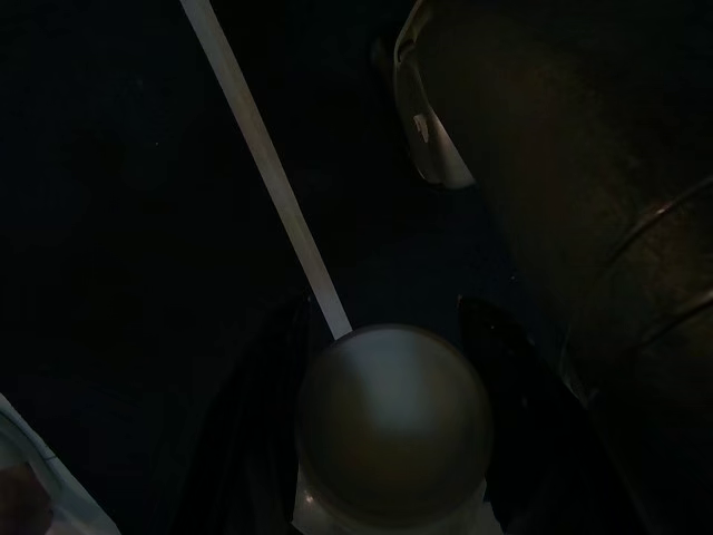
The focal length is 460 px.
viewer distance to pixel (380, 429):
8 cm.
pixel (442, 494) distance to camera:
8 cm.
which nearer pixel (144, 67) or pixel (295, 410):
Pixel (295, 410).
range to pixel (460, 485):
8 cm.
greater camera distance (pixel (132, 97), pixel (365, 465)):
Pixel (132, 97).
Euclidean distance pixel (295, 410) to pixel (442, 494):
3 cm.
